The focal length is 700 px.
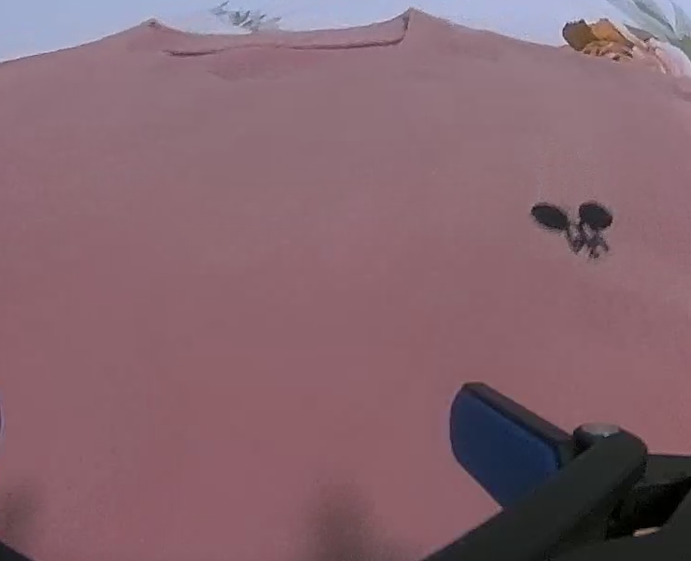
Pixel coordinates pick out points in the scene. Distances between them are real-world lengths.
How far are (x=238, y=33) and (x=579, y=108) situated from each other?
21.8cm

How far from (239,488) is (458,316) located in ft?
0.38

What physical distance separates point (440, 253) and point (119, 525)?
0.18 m

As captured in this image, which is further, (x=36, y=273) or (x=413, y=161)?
(x=413, y=161)

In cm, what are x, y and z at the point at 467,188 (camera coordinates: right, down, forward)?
(6.1, -4.5, 34.0)

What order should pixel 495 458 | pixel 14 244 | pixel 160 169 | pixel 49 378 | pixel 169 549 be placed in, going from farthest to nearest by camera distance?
pixel 160 169, pixel 14 244, pixel 49 378, pixel 169 549, pixel 495 458

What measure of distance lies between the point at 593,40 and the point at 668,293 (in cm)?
22.9

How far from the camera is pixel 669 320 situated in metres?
0.30

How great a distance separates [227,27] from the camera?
0.42 meters

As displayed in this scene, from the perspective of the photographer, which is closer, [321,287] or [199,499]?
[199,499]

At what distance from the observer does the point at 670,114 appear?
1.316 feet

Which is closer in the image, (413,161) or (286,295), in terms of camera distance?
(286,295)

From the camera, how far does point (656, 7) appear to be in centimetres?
49.2

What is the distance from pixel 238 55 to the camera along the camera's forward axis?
393 millimetres

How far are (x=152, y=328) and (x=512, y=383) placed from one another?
5.69 inches

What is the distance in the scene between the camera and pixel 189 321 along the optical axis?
27.1 centimetres

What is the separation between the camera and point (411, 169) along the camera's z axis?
1.126 ft

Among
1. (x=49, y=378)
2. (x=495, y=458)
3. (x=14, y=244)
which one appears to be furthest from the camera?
(x=14, y=244)

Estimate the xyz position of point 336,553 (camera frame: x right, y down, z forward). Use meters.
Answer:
(0.000, 0.091, 0.218)

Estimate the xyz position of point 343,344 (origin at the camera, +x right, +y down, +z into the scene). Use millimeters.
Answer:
(-1, 25, 272)

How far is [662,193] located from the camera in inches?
13.90

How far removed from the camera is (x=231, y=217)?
0.31m

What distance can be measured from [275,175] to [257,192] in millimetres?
15
